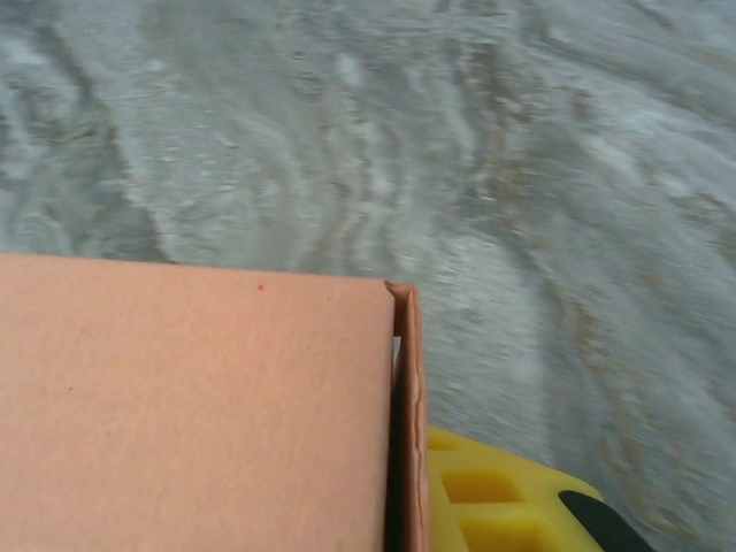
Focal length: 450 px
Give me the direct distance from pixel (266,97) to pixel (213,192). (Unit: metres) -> Approximately 0.075m
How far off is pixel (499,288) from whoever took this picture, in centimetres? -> Approximately 18.7cm
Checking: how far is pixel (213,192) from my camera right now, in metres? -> Approximately 0.211m
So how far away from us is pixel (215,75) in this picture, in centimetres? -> Approximately 26.1cm
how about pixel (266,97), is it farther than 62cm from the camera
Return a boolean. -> False
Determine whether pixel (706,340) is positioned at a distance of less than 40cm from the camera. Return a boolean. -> True
